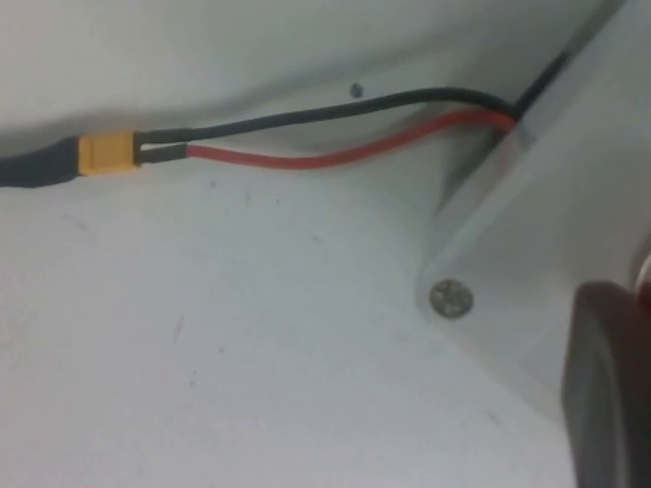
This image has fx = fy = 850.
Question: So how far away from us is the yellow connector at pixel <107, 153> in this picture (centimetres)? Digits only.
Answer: 21.8

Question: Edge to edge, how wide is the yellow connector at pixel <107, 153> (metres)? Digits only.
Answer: 0.010

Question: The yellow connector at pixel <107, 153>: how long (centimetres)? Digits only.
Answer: 1.4

